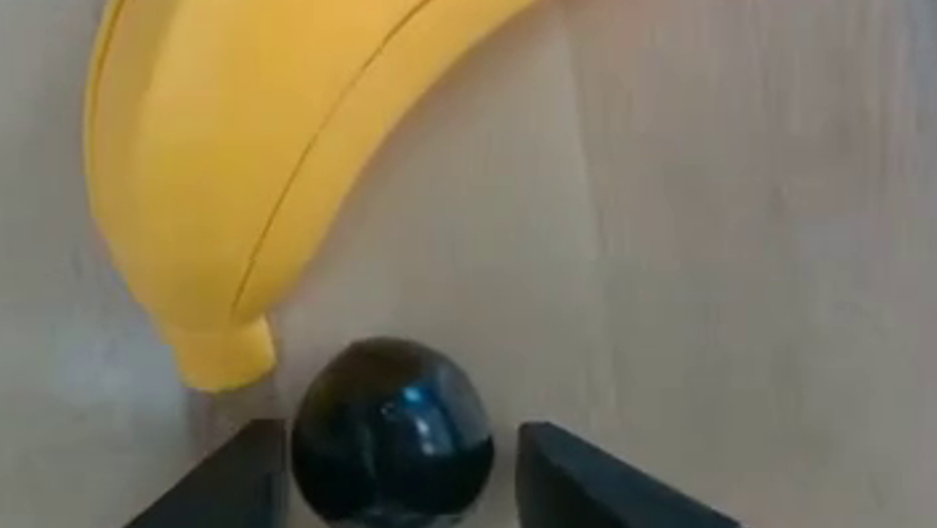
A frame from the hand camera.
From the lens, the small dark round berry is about 3.7 inches away.
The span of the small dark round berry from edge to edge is 0.9 inches.
